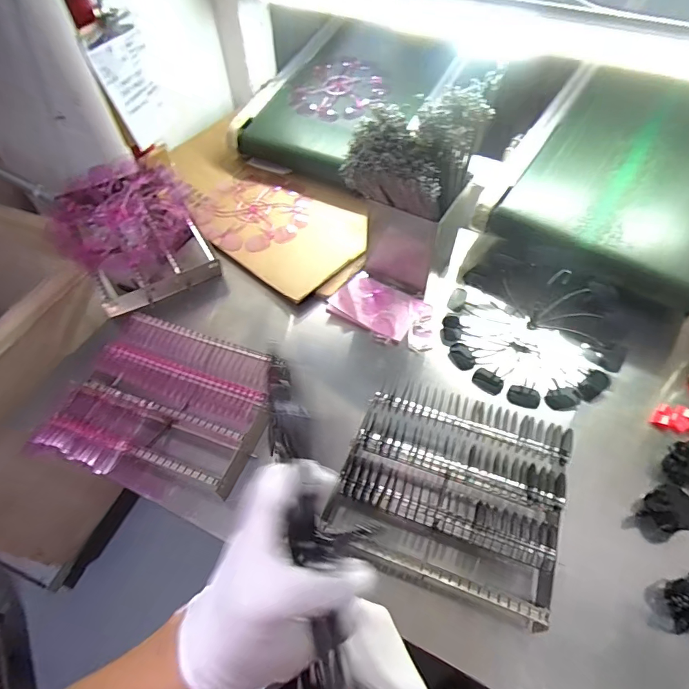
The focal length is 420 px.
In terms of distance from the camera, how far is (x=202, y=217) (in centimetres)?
111.3

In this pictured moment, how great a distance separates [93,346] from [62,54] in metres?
0.607

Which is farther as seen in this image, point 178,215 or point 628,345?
point 178,215

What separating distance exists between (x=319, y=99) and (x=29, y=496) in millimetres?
1236

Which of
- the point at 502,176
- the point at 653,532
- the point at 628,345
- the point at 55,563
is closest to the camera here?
the point at 653,532

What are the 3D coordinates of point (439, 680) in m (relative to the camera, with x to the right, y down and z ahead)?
(0.244, 0.867, 1.086)

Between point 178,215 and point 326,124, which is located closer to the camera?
point 178,215

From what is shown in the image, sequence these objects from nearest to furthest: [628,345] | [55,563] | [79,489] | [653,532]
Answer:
[653,532] → [628,345] → [79,489] → [55,563]

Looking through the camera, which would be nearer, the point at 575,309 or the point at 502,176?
the point at 575,309

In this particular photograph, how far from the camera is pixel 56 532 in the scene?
1.111m

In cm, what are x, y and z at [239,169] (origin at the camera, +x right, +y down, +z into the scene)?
(-28.4, -47.2, 113.2)

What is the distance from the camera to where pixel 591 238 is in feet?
2.716

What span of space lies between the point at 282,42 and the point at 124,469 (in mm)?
1232

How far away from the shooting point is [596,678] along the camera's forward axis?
1097 mm

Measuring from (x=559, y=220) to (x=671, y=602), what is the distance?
668mm

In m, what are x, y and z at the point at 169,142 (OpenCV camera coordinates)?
(-0.423, -0.490, 1.018)

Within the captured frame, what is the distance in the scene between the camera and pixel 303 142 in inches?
45.85

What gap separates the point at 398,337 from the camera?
841mm

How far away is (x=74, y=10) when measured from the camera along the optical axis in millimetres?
815

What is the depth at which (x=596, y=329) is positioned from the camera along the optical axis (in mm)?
803

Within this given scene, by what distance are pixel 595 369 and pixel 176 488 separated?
837mm

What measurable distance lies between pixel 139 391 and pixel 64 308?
0.298 m

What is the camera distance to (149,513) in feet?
4.500
